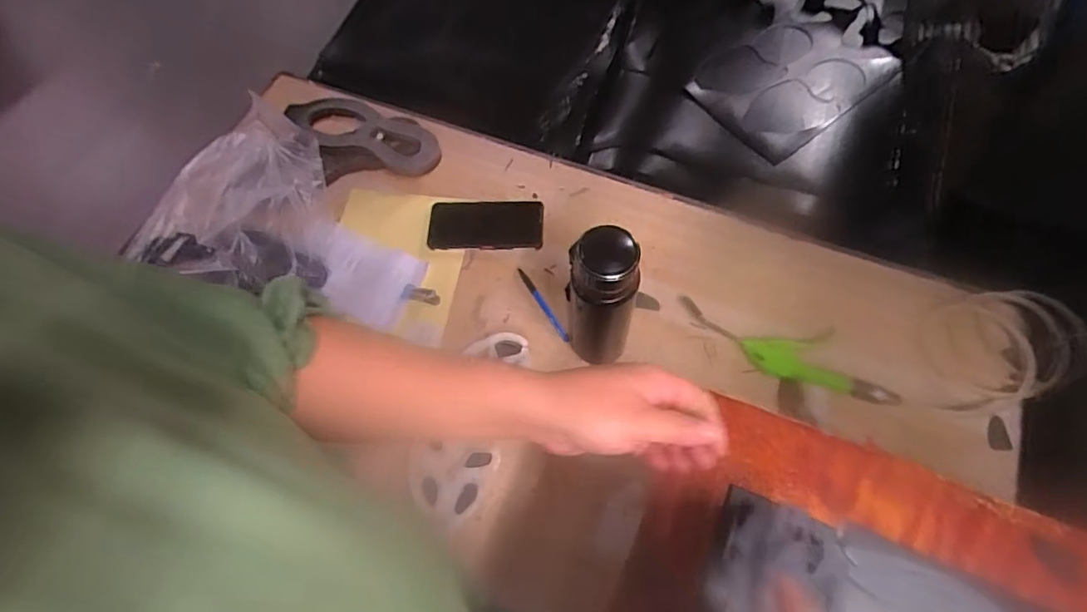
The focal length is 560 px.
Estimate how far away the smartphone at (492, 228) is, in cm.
82.5
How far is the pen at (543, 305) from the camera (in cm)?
76.4
